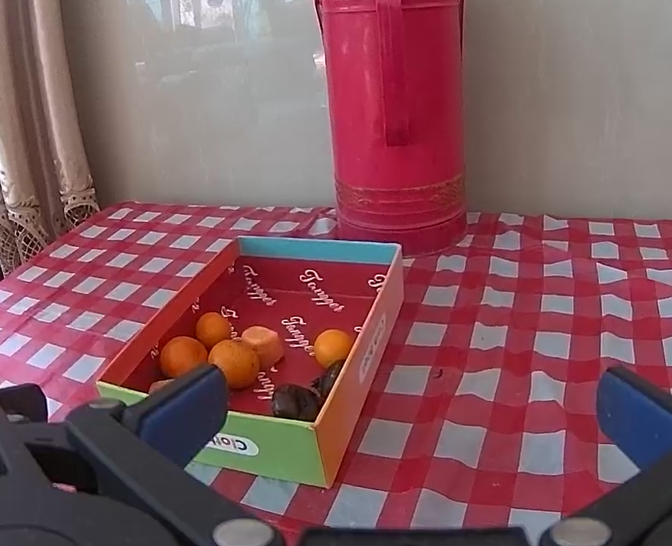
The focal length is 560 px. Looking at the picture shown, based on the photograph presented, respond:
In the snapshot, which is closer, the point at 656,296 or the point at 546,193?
the point at 656,296

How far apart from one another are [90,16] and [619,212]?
2.705 feet

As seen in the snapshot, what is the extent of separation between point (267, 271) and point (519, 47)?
0.382 meters

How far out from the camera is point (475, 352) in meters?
0.444

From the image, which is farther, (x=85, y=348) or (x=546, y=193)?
(x=546, y=193)

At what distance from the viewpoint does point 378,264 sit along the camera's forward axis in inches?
20.34

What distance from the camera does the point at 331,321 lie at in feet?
1.662

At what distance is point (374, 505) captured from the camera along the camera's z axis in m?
0.324

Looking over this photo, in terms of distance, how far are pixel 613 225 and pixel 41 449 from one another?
65.6cm

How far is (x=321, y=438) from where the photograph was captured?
1.051 feet

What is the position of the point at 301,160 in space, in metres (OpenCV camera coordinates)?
(-0.049, -0.151, 0.765)

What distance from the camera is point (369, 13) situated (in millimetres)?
489

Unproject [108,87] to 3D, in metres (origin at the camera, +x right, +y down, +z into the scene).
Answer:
(-0.367, -0.283, 0.822)

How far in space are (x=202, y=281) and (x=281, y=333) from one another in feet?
0.273

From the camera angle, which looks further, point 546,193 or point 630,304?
point 546,193

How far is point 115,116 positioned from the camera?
0.840m

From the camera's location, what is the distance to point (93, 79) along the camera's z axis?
0.825 meters

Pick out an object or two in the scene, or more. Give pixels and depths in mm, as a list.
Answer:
- tall red thermos (398, 84): 510 mm
- shallow cardboard box (369, 353): 413 mm
